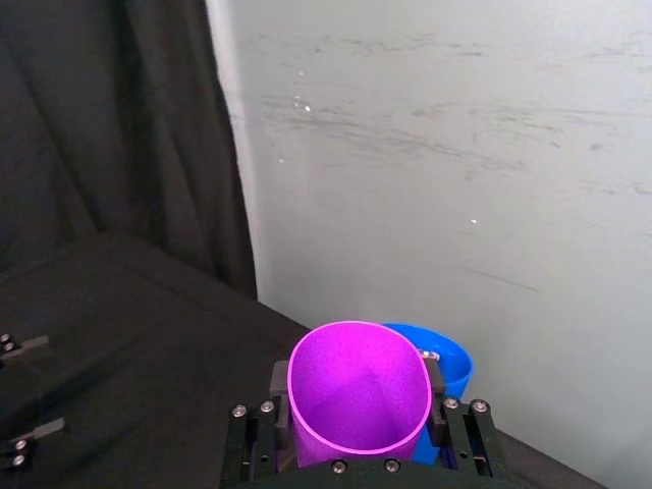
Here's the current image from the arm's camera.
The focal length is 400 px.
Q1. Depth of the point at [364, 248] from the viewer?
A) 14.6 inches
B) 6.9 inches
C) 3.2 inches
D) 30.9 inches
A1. D

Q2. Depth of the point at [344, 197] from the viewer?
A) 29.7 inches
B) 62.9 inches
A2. A

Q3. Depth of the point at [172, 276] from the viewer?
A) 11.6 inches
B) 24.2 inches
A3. B

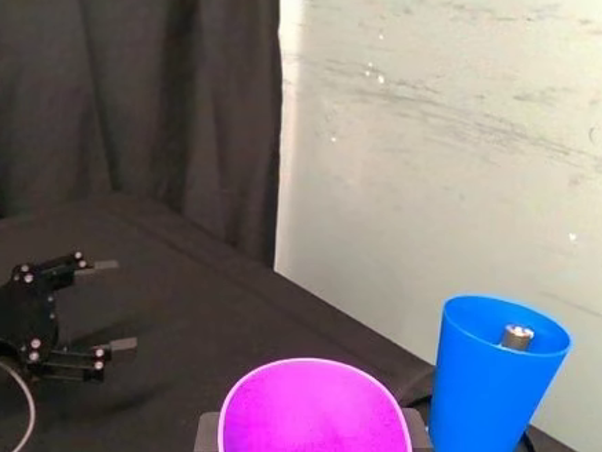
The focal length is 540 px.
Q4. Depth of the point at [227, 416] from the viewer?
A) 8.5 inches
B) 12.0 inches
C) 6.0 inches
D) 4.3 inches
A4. C

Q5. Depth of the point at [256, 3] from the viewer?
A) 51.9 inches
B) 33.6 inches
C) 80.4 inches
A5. B

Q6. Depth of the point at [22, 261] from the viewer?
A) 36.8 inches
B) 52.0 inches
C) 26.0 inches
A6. C

